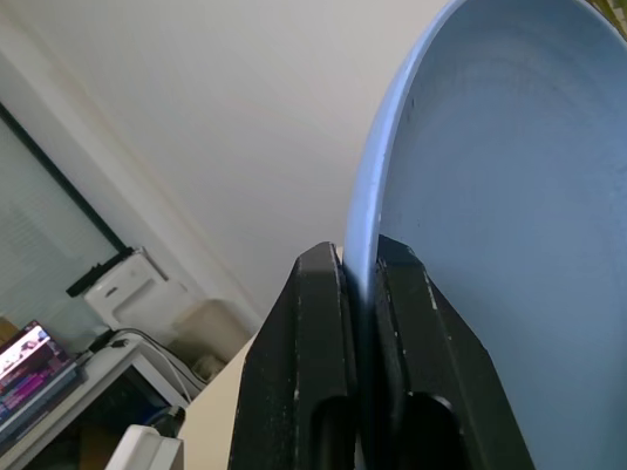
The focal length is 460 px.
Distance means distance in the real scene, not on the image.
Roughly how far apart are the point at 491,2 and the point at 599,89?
7.4 cm

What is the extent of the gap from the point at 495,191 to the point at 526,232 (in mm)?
21

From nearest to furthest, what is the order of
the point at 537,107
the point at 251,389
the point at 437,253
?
the point at 251,389 → the point at 437,253 → the point at 537,107

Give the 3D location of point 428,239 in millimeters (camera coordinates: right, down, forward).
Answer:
(31, 1, 125)

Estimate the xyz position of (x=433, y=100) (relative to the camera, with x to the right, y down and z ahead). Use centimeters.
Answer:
(3.2, -3.6, 12.5)

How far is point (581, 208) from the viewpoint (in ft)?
0.576

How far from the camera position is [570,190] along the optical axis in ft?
0.566

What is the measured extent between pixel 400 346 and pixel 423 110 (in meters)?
0.077

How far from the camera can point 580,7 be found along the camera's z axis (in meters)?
0.139

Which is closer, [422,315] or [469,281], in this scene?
[422,315]

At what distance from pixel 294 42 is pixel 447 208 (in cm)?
77.1

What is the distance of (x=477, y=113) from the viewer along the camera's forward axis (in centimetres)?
14.1

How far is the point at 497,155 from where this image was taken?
0.149 metres

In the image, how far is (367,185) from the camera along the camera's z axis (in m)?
0.082

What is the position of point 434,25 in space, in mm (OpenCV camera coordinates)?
(26, -45, 98)

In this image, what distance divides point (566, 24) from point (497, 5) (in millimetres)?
36

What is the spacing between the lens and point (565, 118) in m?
0.168

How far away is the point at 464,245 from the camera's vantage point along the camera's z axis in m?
0.136

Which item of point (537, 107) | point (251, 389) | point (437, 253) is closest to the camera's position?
point (251, 389)

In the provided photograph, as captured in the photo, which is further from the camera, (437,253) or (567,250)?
(567,250)

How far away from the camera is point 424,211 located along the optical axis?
0.125 metres

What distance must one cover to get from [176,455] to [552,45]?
0.785 feet

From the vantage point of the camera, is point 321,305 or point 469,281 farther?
point 469,281
